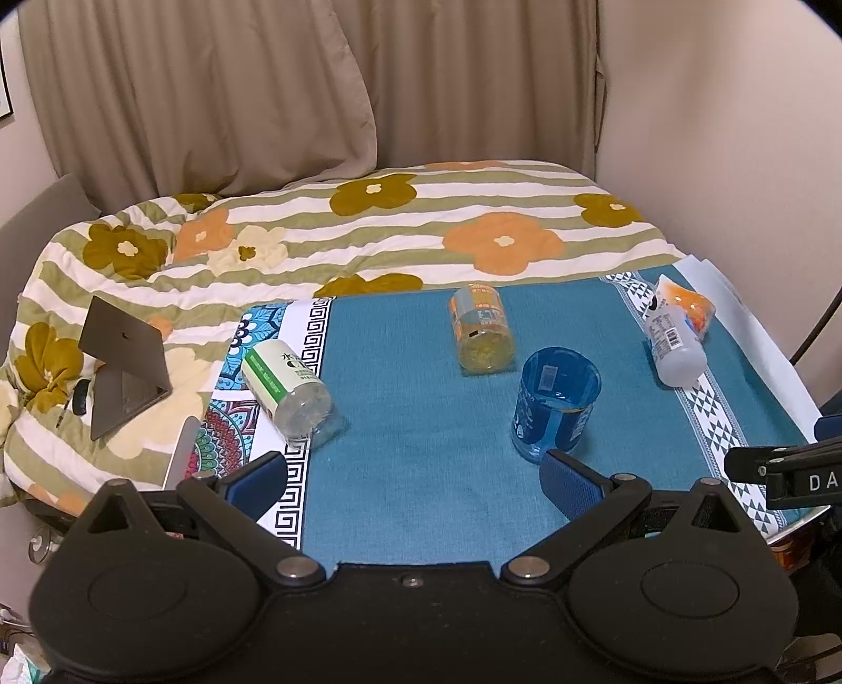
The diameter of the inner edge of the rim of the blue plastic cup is 6 centimetres.
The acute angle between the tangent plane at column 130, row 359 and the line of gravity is 31°.
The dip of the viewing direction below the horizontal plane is 45°.
